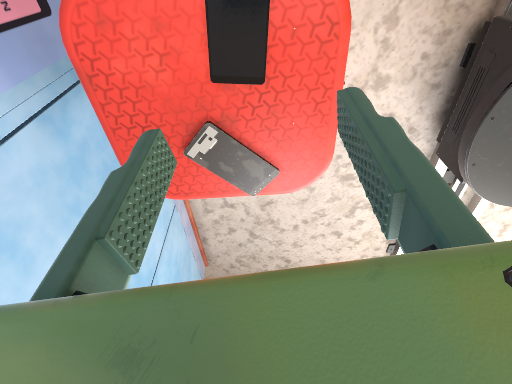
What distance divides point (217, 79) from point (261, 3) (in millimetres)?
89

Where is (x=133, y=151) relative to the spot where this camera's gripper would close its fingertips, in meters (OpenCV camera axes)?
(-0.052, 0.015, -0.017)

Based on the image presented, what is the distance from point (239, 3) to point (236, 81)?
76 millimetres

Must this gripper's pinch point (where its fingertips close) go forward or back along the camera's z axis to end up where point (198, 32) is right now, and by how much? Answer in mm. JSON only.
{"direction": "forward", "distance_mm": 151}

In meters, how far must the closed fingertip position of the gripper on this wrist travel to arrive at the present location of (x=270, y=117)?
0.226

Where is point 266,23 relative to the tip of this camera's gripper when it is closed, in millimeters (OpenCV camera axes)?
(14, -140, 144)

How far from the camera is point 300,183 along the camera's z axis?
432mm

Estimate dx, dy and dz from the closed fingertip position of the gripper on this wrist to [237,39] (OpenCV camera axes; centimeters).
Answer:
(-1.7, -12.9, 15.4)

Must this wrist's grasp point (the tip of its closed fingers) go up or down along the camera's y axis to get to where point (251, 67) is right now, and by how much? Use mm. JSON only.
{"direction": "up", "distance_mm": 108}

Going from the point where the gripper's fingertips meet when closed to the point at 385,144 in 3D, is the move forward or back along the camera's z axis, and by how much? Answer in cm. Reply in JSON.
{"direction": "back", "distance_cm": 5.4}

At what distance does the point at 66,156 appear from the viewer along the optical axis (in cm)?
43.9

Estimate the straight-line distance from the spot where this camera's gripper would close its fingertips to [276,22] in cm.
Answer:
20.5

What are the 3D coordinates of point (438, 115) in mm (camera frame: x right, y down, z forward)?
(558, -234, 851)

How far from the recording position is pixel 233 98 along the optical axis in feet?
1.120

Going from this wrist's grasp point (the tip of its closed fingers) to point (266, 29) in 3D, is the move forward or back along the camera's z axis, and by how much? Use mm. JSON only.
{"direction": "forward", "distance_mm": 148}

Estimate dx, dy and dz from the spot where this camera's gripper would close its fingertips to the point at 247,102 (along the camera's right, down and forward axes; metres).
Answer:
(-0.007, -0.077, 0.203)

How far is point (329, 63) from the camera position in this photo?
31.6cm

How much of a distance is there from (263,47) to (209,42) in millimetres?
58

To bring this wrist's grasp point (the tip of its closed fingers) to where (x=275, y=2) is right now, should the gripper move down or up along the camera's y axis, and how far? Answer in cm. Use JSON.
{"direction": "up", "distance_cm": 15.5}

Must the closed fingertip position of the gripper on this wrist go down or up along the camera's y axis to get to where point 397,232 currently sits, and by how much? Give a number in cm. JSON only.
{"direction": "down", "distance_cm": 4.6}
